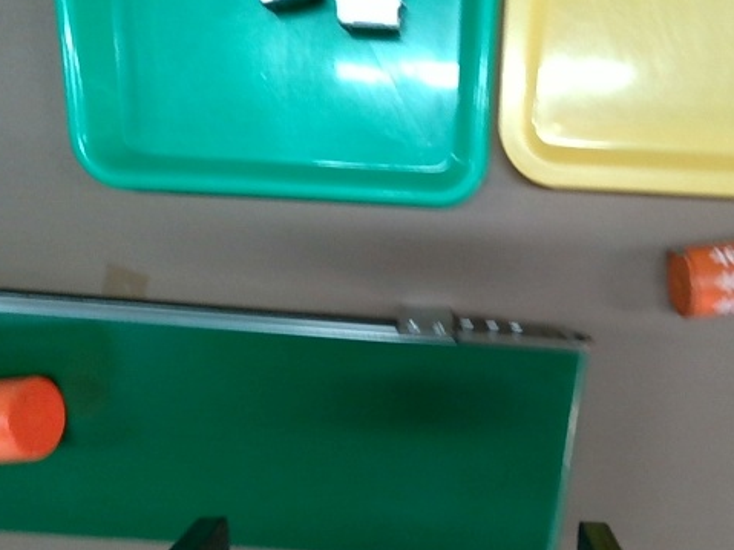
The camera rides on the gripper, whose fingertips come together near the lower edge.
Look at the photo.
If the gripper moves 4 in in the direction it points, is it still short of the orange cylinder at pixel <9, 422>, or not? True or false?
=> true
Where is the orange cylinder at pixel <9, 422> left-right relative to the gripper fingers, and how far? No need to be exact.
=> Probably 9 in left.
